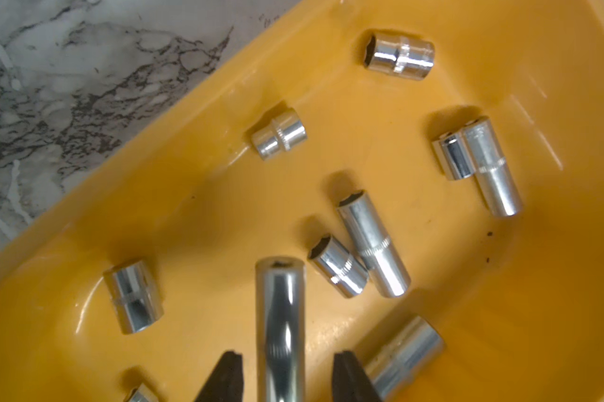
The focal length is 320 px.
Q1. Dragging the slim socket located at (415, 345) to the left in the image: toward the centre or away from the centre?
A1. toward the centre

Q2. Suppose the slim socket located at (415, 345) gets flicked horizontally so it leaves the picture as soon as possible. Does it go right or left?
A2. right

